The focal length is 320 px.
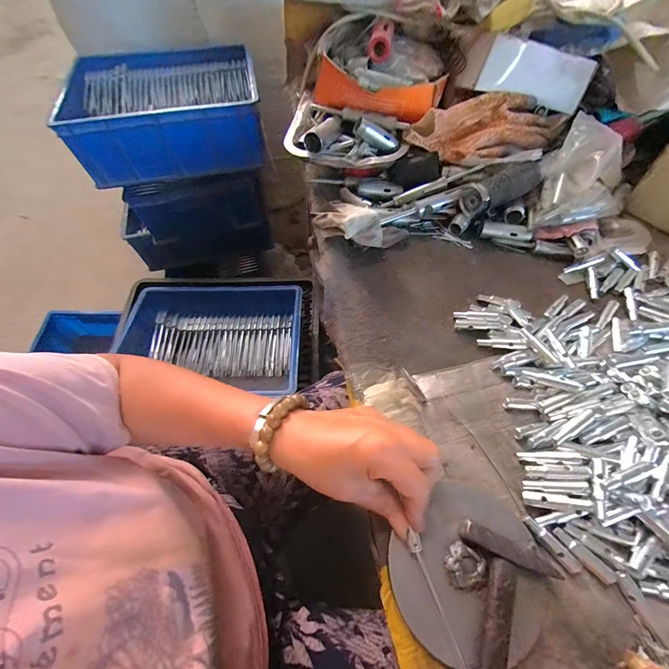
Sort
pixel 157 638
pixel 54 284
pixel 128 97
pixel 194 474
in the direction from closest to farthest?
1. pixel 157 638
2. pixel 194 474
3. pixel 128 97
4. pixel 54 284

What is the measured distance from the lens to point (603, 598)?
0.27m

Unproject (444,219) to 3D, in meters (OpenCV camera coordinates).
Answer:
(0.164, -0.171, 0.482)

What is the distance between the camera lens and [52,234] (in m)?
1.19

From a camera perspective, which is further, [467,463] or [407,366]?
[407,366]

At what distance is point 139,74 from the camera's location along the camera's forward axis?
2.453 feet

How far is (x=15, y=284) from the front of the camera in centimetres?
110.8

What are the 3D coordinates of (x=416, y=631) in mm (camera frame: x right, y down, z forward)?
(64, 231, 250)

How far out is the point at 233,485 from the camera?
1.428 feet

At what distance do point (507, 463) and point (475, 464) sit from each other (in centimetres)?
3.2

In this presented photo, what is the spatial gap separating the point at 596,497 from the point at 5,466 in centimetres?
45.6

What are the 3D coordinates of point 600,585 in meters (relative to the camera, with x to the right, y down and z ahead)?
(0.226, 0.213, 0.274)

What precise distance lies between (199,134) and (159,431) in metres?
0.63

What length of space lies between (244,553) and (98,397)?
24.2 cm

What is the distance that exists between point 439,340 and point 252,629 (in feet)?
1.22

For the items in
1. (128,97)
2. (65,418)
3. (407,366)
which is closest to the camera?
(65,418)

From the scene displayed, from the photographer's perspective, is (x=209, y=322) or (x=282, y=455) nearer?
(x=282, y=455)

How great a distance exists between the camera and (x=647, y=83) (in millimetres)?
438

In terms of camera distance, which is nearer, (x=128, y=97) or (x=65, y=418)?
(x=65, y=418)

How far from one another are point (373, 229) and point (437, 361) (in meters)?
0.19

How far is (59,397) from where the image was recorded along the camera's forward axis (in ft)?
0.82

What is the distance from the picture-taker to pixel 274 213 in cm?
137.9

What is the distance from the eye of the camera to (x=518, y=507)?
0.30 m
